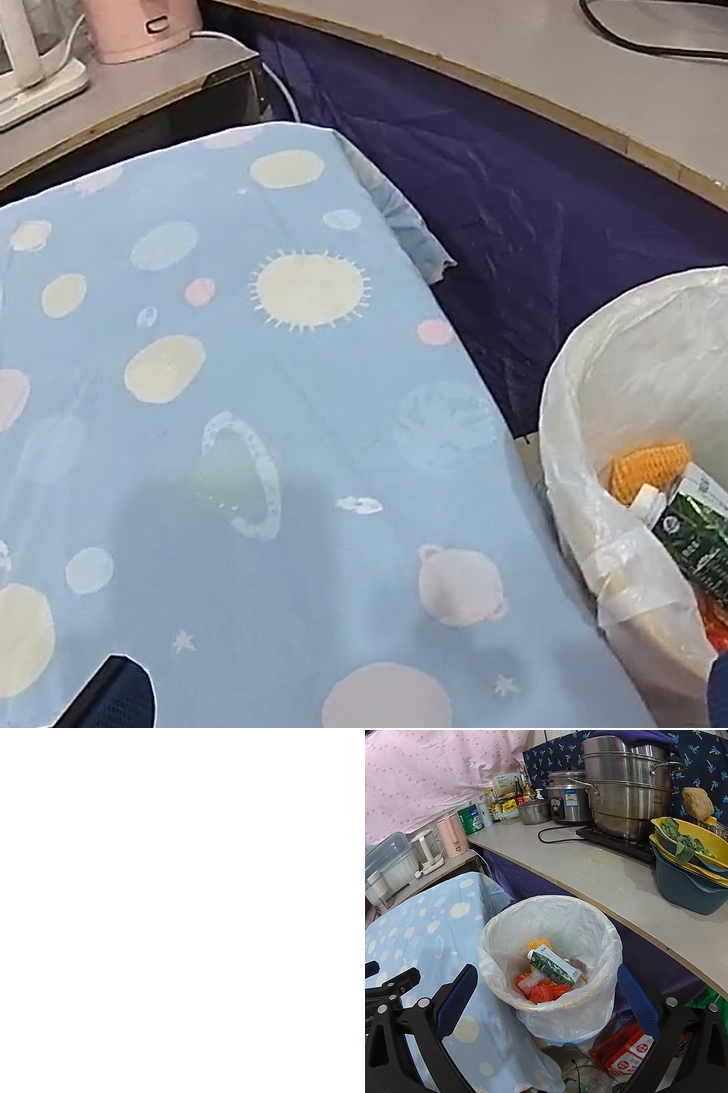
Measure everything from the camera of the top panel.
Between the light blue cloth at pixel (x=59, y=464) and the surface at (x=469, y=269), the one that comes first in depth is the light blue cloth at pixel (x=59, y=464).
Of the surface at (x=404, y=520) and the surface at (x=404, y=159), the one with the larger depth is the surface at (x=404, y=159).
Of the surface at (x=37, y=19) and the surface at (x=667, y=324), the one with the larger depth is the surface at (x=37, y=19).
